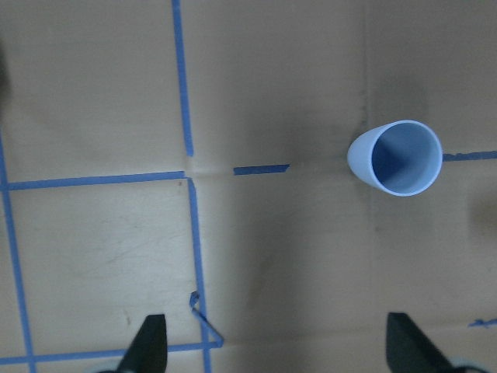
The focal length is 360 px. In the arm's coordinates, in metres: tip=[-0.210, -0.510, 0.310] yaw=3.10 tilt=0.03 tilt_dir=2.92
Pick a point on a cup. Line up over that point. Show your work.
Cup: at (397, 155)
Where the gripper would land: (252, 205)
Gap right in the image ≈ 0.183 m
Gap up in the image ≈ 0.063 m
Image right, in the arm's axes = (cos(yaw), sin(yaw)) = (cos(3.10), sin(3.10)) = (-0.999, 0.042)
Image up, in the arm's axes = (-sin(yaw), cos(yaw)) = (-0.042, -0.999)
Move = gap right * image right + gap up * image up = 0.183 * (-0.999, 0.042) + 0.063 * (-0.042, -0.999) = (-0.185, -0.055) m
New position = tip + move = (-0.210, -0.510) + (-0.185, -0.055) = (-0.395, -0.565) m
Length of the move = sqrt((-0.185)^2 + (-0.055)^2) = 0.193 m
Lined up to begin with (within 0.02 m)? 0.193 >= 0.02, so no
